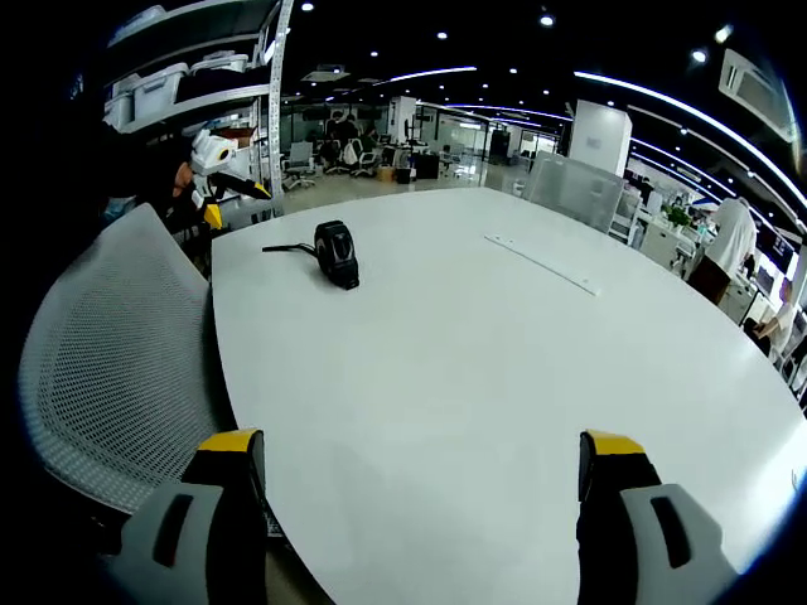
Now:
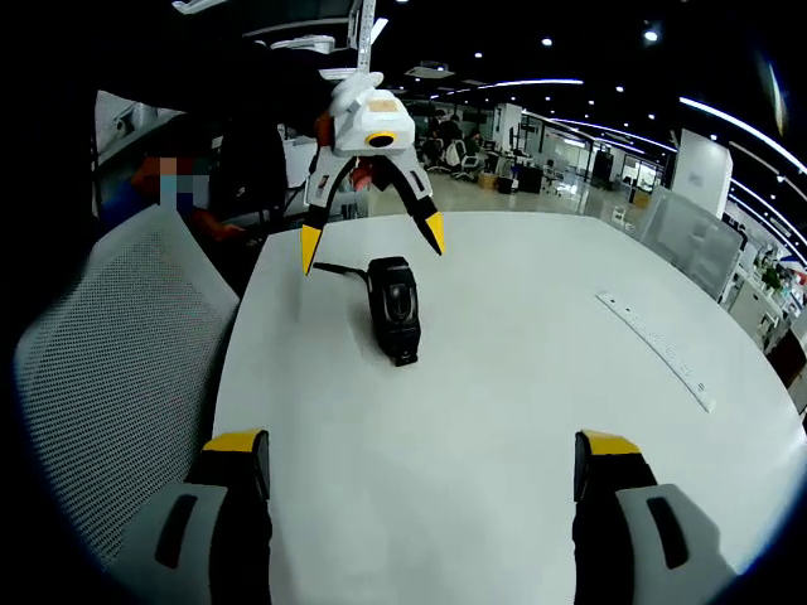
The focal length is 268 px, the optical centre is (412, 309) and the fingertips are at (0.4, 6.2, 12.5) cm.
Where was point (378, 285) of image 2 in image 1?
[326, 238]
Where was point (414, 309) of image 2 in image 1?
[352, 251]
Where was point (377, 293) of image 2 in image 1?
[327, 242]
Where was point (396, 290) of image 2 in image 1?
[340, 236]
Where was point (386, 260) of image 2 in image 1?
[328, 223]
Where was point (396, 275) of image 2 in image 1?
[338, 229]
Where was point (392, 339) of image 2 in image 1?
[340, 271]
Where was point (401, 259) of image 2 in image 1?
[339, 221]
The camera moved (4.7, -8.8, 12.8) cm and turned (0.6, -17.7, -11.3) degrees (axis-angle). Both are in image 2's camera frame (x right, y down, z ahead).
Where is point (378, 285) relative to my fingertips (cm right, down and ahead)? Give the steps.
Same point in image 1: (326, 238)
Lens distortion: too large to triangulate
Estimated depth ≈ 25.9 cm
Right of the camera = (x − centre x) × depth ÷ focal length = (378 − 412) × 25.9 ÷ 268 = -3.3 cm
Down from the camera = (y − centre y) × depth ÷ focal length = (285 − 309) × 25.9 ÷ 268 = -2.3 cm
From the fingertips = (right, down, depth) − fingertips = (-3.3, -2.3, 25.9) − (0.4, 6.2, 12.5) = (-3.7, -8.5, 13.4) cm
Between the fingers? no
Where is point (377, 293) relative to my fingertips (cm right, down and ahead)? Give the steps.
Same point in image 1: (327, 242)
Lens distortion: too large to triangulate
Estimated depth ≈ 26.2 cm
Right of the camera = (x − centre x) × depth ÷ focal length = (377 − 412) × 26.2 ÷ 268 = -3.4 cm
Down from the camera = (y − centre y) × depth ÷ focal length = (293 − 309) × 26.2 ÷ 268 = -1.6 cm
From the fingertips = (right, down, depth) − fingertips = (-3.4, -1.6, 26.2) − (0.4, 6.2, 12.5) = (-3.8, -7.8, 13.7) cm
Between the fingers? no
